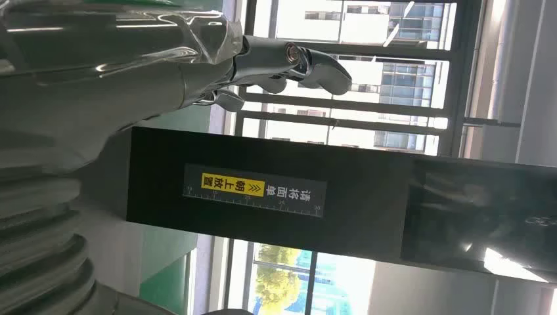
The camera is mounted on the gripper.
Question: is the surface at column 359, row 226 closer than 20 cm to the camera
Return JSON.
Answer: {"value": false}

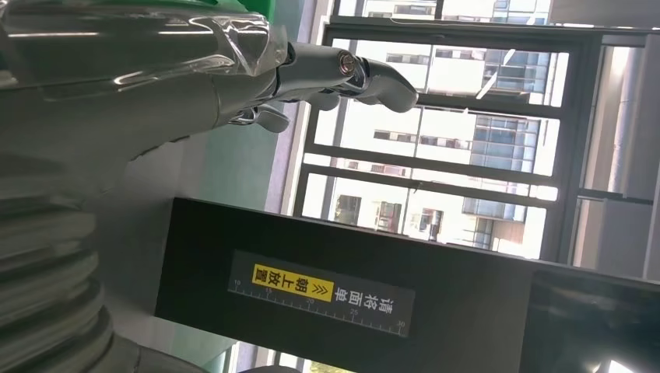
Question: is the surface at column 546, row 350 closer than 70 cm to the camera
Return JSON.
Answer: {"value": true}

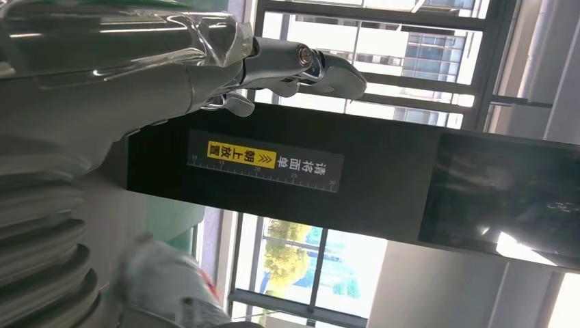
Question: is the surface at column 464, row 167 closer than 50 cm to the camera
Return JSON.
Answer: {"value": true}

